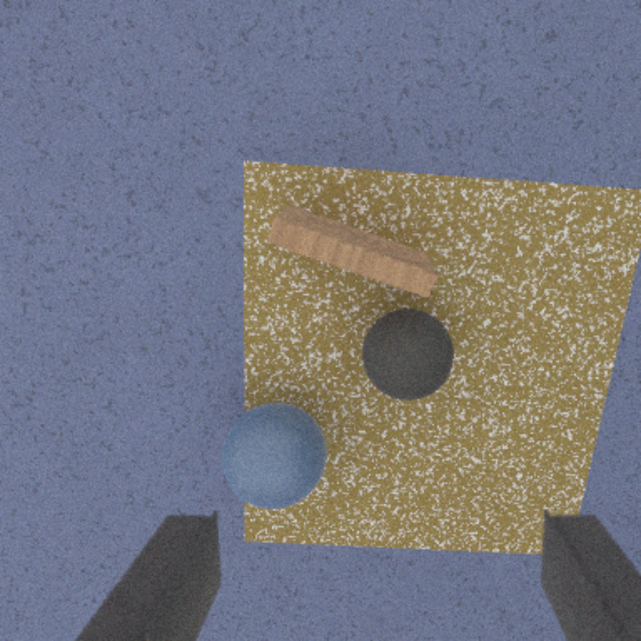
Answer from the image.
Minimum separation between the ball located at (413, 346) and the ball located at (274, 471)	4.7 centimeters
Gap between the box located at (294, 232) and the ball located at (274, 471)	10.4 centimeters
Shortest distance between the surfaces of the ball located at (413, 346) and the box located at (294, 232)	1.7 centimeters
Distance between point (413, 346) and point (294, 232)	9.2 centimeters
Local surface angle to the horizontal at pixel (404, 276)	1 deg
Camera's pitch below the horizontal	71 deg
